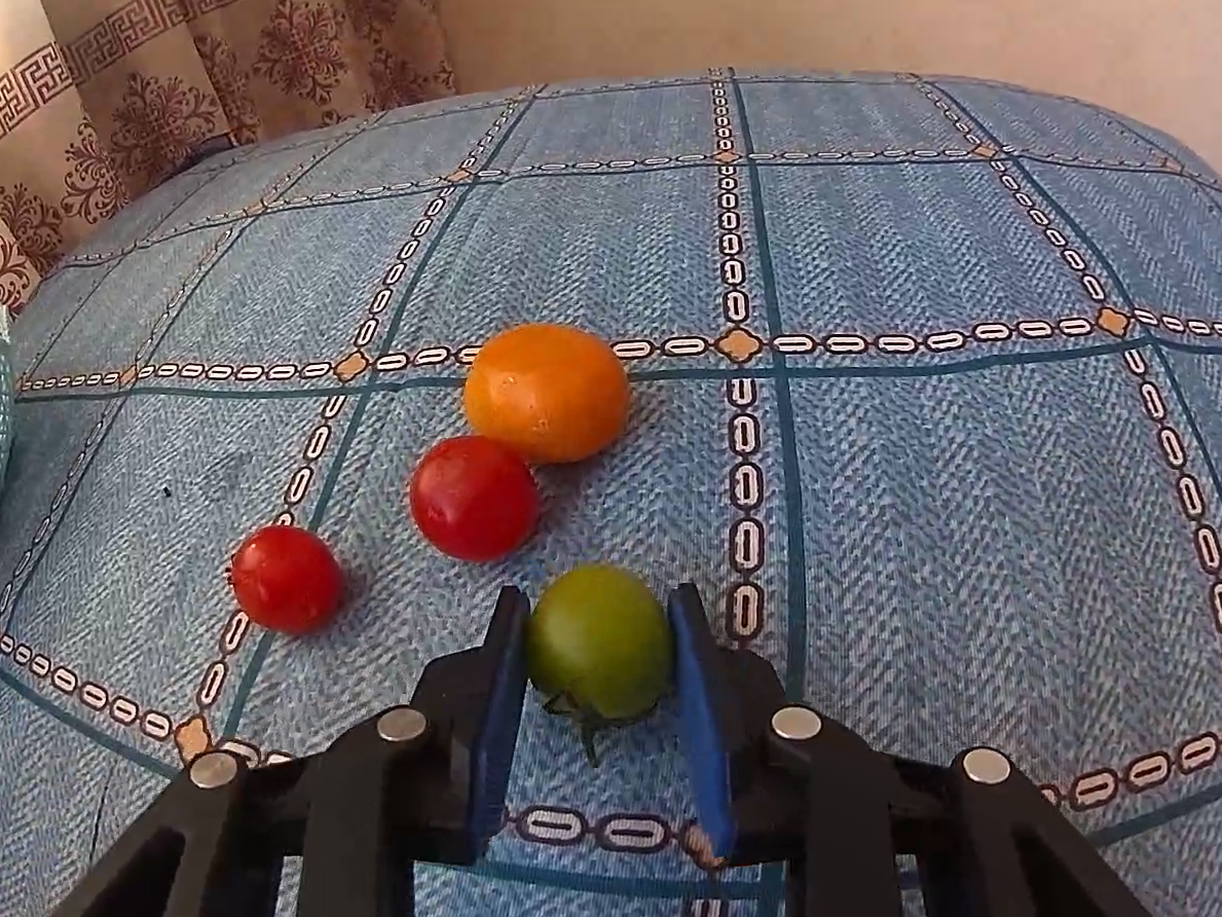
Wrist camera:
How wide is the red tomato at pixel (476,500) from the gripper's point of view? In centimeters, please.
Probably around 2.8 cm.
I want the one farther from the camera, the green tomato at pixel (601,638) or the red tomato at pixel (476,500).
The red tomato is more distant.
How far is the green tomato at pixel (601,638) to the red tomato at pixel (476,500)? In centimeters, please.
4.5 cm or so.
